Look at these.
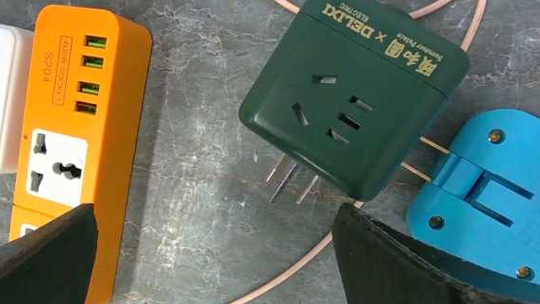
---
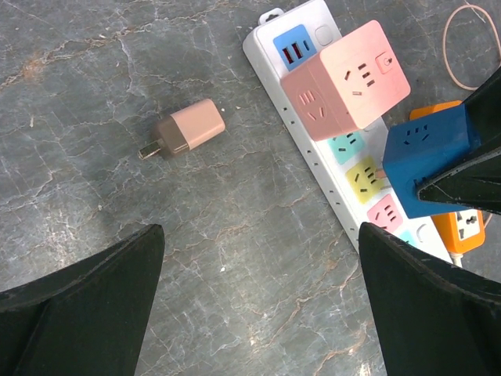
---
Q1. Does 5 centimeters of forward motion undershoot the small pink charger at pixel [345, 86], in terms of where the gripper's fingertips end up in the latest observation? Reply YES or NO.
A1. YES

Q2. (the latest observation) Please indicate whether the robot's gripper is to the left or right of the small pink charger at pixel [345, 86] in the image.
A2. Left

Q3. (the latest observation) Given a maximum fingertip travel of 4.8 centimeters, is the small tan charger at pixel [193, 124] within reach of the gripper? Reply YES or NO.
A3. NO

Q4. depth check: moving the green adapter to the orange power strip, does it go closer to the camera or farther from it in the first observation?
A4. Farther

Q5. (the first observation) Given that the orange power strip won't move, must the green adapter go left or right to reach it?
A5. Left

